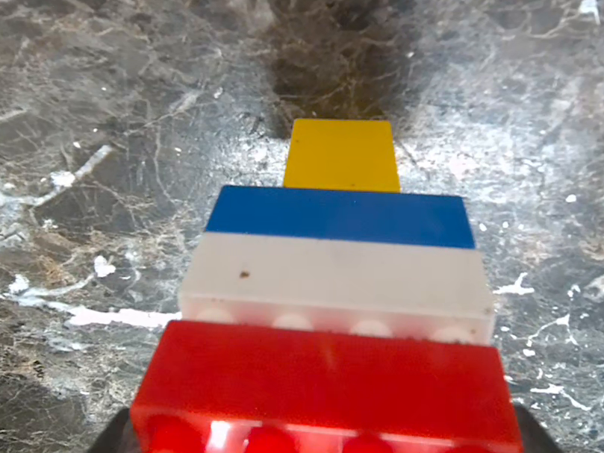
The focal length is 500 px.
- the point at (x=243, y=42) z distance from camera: 5.9 inches
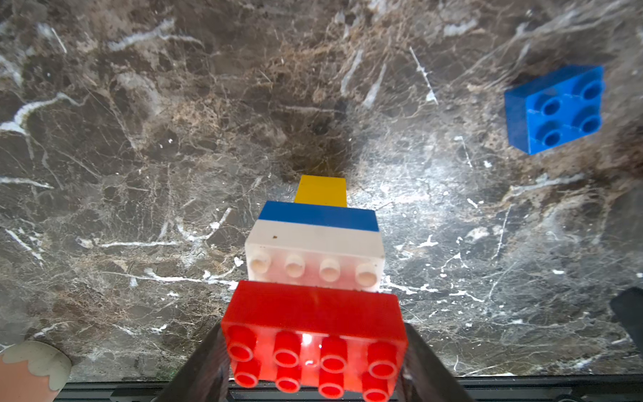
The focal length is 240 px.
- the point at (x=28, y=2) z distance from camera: 5.3 inches
